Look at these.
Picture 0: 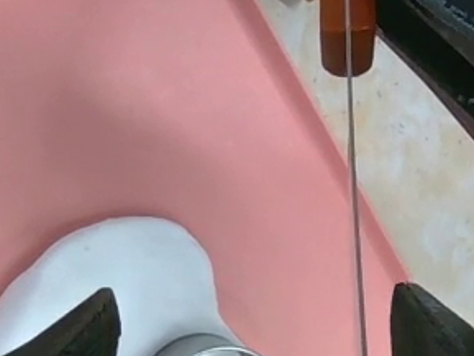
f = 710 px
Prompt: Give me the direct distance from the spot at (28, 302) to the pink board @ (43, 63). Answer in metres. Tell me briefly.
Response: approx 0.111 m

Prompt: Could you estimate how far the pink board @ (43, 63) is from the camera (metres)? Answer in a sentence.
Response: I'd say 0.336 m.

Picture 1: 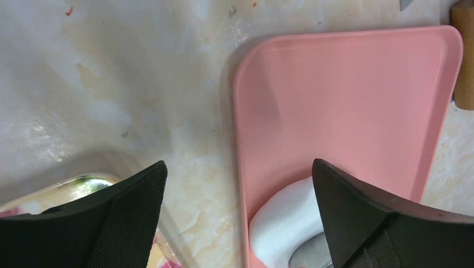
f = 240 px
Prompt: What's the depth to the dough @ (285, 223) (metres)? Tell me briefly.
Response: Estimated at 0.203 m.

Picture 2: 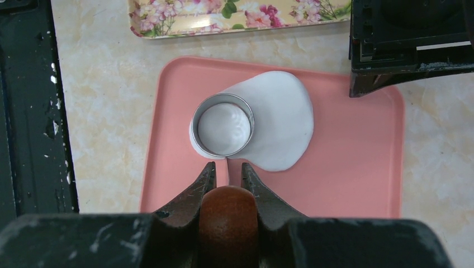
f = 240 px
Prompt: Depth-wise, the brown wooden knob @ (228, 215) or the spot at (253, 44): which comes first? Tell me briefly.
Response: Looks like the brown wooden knob @ (228, 215).

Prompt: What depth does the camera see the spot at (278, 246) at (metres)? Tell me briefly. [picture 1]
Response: 0.220 m or so.

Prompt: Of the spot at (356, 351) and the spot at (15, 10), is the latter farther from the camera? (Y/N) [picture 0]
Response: N

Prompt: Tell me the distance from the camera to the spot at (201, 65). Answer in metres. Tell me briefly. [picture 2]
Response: Maybe 0.307 m.

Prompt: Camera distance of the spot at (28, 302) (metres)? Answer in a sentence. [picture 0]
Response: I'd say 0.318 m.

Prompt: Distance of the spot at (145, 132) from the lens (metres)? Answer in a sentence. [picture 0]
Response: That's 0.354 m.

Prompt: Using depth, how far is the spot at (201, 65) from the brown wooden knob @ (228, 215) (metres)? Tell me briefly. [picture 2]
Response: Somewhere around 0.255 m.

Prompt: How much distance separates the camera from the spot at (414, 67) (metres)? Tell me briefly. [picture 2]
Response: Roughly 0.201 m from the viewpoint.

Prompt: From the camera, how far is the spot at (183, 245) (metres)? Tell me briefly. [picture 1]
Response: 0.196 m or so.

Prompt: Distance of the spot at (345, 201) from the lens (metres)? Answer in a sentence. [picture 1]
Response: Its depth is about 0.100 m.

